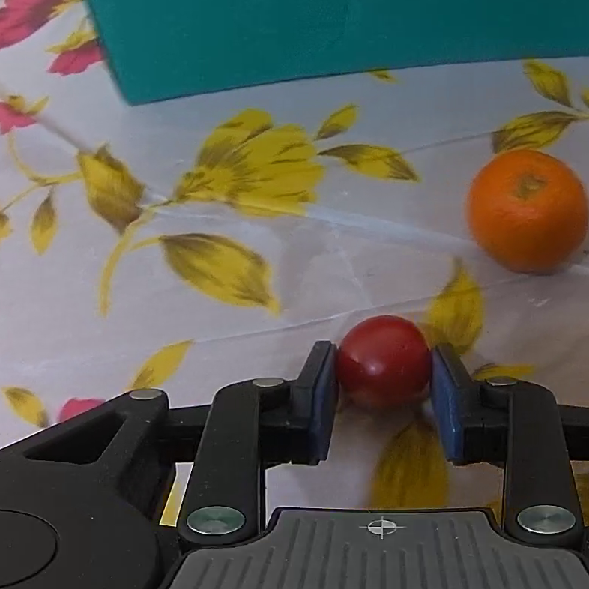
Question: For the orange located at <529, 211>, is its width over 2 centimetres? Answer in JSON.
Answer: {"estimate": true}

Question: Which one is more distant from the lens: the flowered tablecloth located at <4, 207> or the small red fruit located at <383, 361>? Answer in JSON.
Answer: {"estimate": "flowered tablecloth"}

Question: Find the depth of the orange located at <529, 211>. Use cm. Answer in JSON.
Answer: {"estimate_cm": 17.0}

